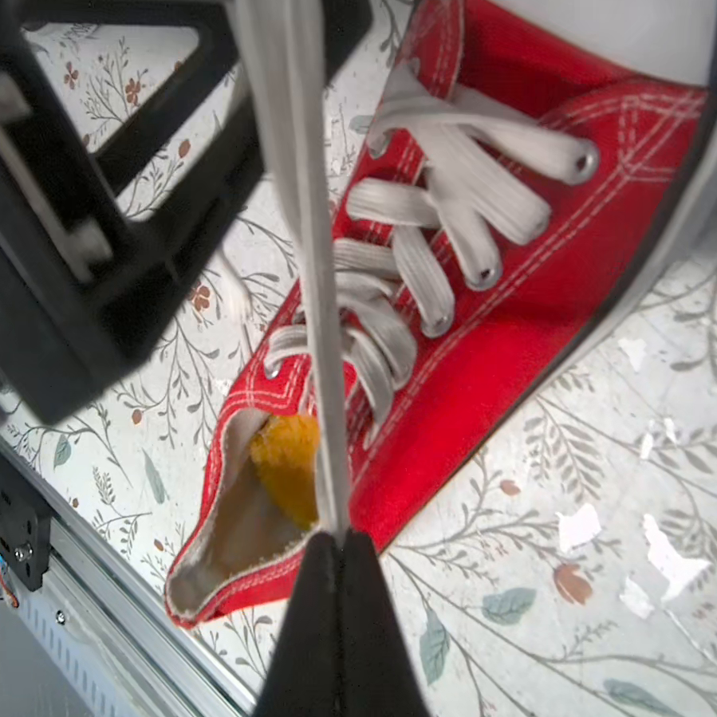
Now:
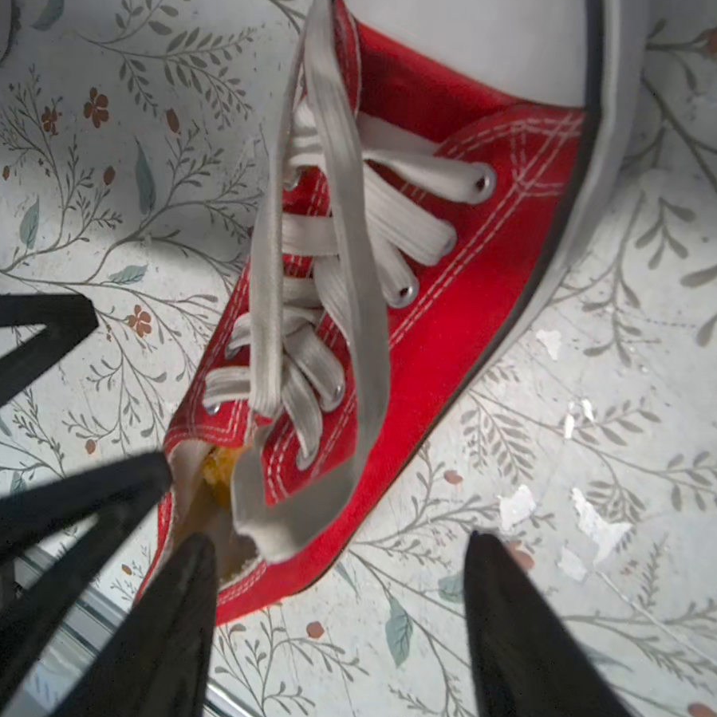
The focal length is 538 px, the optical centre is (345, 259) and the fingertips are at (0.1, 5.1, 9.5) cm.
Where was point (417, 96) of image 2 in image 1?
[520, 66]
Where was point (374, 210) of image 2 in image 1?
[465, 177]
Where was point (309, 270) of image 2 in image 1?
[388, 239]
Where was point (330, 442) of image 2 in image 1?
[390, 424]
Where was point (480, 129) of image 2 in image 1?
[587, 103]
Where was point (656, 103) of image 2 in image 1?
out of view
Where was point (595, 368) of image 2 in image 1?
[683, 384]
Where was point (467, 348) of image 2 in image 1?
[542, 347]
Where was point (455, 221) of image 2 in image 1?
[550, 199]
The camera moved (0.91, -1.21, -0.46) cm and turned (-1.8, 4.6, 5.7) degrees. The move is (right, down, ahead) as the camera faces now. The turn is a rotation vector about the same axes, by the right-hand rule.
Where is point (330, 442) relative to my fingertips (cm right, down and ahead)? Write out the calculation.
Same point in image 1: (390, 424)
Lens distortion: small
With the camera's turn undone = (390, 424) rotated by (1.8, -4.6, -5.7) degrees = (362, 402)
Shift in y = 402 − 442 = -40 px
Pixels from centre = 402 − 259 = 143 px
Depth = (focal length × move down − pixels from centre × move ahead) ÷ shift = (538 × (-1.21) − 143 × (-0.46)) ÷ (-40) = (-650.98 − (-65.78)) ÷ (-40) = -585.2 ÷ (-40) = 14.6 cm
Right of the camera ≈ -0.4 cm
Down from the camera ≈ 4.6 cm
From the fingertips = (right, down, depth) − fingertips = (-0.4, 4.6, 14.6) − (0.1, 5.1, 9.5) = (-0.5, -0.5, 5.1) cm
Is that point where the fingertips would close? no
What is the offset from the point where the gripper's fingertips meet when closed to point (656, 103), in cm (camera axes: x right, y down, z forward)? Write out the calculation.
Same point in image 1: out of view, so can't triangulate
Depth by eye ≈ 14.4 cm
Right of the camera ≈ 8.4 cm
Down from the camera ≈ -3.9 cm
From the fingertips = (right, down, depth) − fingertips = (8.4, -3.9, 14.4) − (0.1, 5.1, 9.5) = (8.3, -9.0, 4.9) cm
Is that point where the fingertips would close? no
